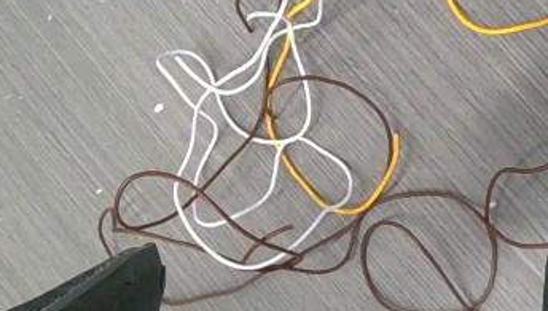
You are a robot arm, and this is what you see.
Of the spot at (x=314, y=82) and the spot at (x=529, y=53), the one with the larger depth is the spot at (x=314, y=82).
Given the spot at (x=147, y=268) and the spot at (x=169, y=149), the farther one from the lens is the spot at (x=169, y=149).
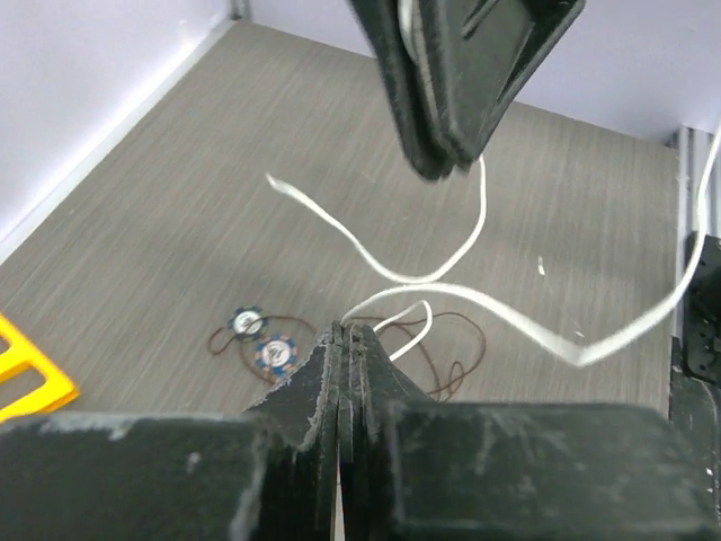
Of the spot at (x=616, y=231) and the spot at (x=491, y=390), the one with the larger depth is the spot at (x=616, y=231).
